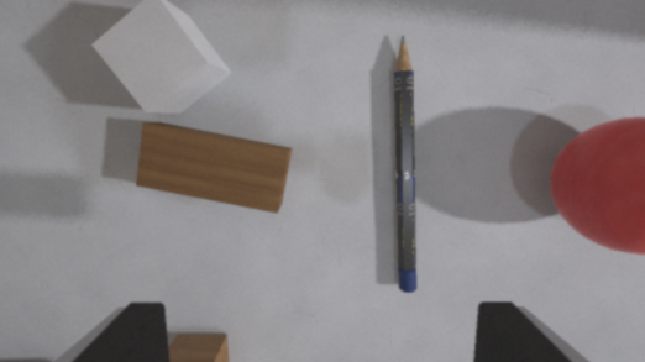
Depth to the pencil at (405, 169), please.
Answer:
That's 0.162 meters.
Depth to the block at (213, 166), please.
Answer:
That's 0.157 meters.
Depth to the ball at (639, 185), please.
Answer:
That's 0.119 meters.
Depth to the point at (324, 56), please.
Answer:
That's 0.161 meters.
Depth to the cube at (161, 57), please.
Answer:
That's 0.131 meters.
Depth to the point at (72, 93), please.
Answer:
That's 0.167 meters.
